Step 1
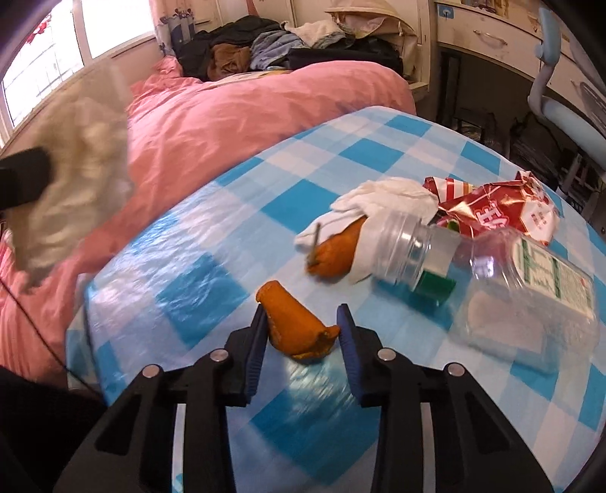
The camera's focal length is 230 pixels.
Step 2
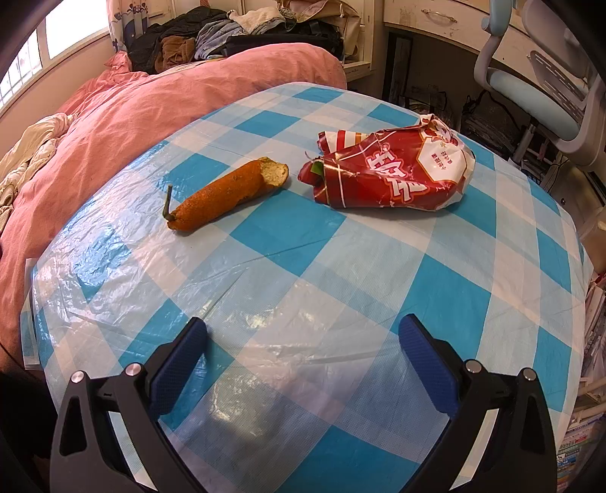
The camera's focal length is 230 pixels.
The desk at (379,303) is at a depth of 12 centimeters.
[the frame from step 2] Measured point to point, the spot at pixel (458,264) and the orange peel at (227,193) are 16 centimeters apart.
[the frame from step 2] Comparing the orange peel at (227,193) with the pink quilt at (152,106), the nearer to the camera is the orange peel.
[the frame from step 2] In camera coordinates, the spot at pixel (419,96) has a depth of 88 centimeters.
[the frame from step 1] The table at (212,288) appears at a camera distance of 15 centimeters.
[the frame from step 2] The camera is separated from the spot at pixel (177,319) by 11 centimeters.
